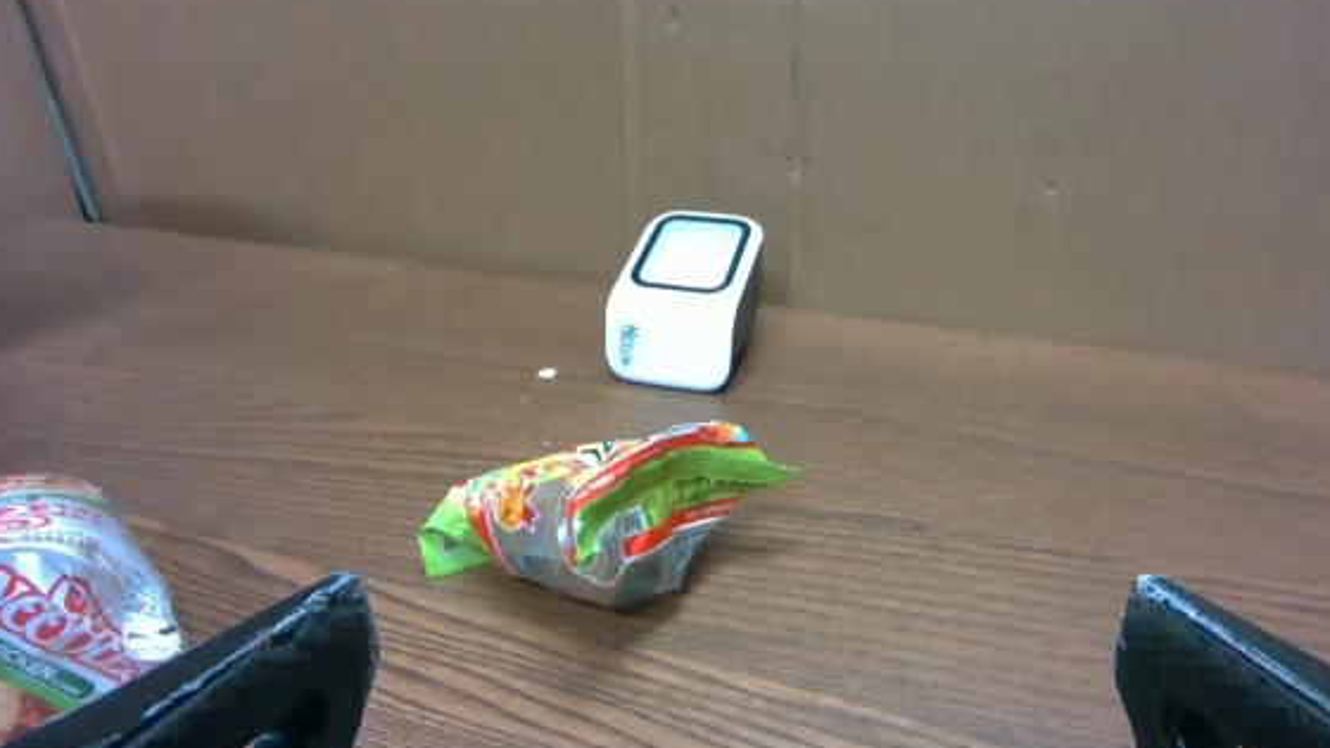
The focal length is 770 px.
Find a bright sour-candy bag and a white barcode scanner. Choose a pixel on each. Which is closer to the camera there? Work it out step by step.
Bright sour-candy bag: at (592, 516), depth ~ 30.2 cm
White barcode scanner: at (682, 305), depth ~ 50.6 cm
Comparison: 30.2 < 50.6
Closer: bright sour-candy bag
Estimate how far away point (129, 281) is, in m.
0.707
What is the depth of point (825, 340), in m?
0.594
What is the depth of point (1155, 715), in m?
0.086
